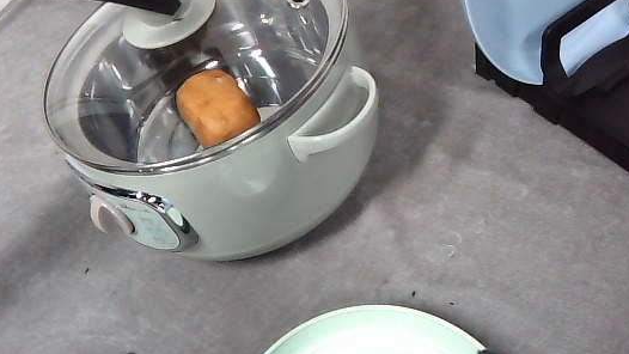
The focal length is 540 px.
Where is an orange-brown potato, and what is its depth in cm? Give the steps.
Pixel: (212, 104)
Endpoints: (189, 125), (239, 89)
Apparent size = sqrt((239 - 189)^2 + (125 - 89)^2) = 62 px
Real size ≈ 5.0 cm
Depth = focal length * real size / apparent size = 540 * 5.0 / 62 = 43.5 cm
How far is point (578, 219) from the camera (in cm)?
39.8
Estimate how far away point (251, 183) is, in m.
0.362
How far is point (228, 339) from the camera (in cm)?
42.3
